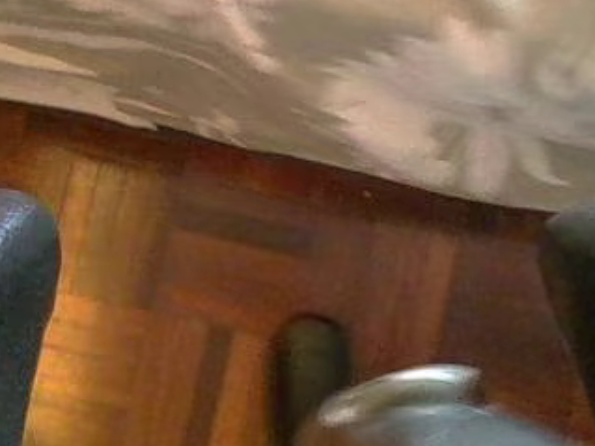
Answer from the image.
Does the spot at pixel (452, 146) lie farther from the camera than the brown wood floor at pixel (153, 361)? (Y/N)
N
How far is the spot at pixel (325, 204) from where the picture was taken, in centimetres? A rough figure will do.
68 centimetres.
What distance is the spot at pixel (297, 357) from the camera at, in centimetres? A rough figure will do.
Roughly 66 centimetres from the viewpoint.
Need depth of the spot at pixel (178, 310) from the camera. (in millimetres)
678 millimetres from the camera.
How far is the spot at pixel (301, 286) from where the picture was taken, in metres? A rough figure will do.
Estimated at 0.68 metres.
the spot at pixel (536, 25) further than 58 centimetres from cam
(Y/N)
N
